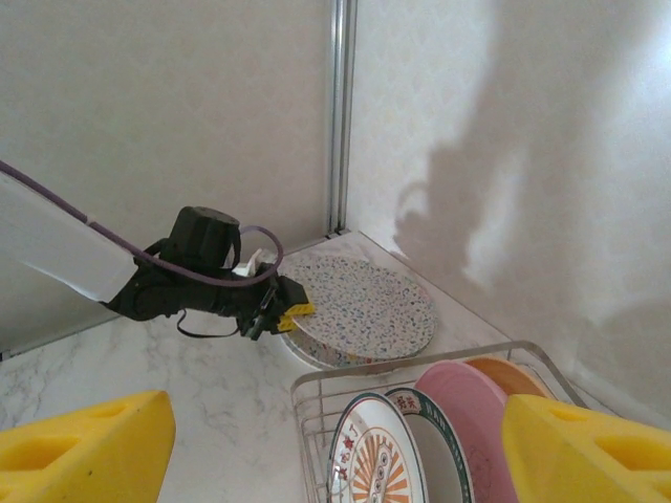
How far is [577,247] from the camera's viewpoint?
0.515m

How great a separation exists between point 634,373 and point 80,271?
2.087 ft

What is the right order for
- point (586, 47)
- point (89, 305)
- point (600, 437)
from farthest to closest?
1. point (89, 305)
2. point (586, 47)
3. point (600, 437)

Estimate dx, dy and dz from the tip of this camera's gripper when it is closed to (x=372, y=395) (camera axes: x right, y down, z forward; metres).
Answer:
(0.034, 0.095, 0.291)

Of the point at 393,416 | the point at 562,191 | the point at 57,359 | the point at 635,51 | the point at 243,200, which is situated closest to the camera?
the point at 393,416

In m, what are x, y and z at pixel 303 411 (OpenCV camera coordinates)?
(-0.042, 0.205, 0.540)

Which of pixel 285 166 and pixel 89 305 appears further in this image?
pixel 285 166

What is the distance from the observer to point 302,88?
75.7 centimetres

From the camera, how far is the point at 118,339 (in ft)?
2.078

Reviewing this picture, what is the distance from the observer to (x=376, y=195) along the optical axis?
821 mm

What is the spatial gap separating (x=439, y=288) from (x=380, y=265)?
0.125 metres

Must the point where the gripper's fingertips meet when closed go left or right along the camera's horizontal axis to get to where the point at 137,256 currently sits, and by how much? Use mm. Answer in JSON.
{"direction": "left", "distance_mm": 206}

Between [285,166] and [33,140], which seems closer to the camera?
[33,140]

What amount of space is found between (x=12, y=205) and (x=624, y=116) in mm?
572

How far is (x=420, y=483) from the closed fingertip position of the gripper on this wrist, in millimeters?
252

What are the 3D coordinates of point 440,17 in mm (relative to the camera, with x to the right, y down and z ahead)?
(146, -329, 565)

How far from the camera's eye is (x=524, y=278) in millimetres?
596

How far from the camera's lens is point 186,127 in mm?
660

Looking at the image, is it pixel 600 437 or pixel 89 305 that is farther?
pixel 89 305

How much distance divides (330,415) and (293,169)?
49.3 cm

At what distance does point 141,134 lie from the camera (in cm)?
62.3

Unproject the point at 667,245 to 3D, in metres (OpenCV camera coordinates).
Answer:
(0.351, -0.010, 0.432)

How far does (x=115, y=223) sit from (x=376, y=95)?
49.1 cm

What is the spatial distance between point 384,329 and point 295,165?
385 millimetres

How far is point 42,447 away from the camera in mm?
71

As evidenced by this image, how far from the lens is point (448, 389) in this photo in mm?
391

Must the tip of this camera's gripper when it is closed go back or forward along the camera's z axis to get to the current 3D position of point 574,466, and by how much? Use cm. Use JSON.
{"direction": "back", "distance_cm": 2.6}
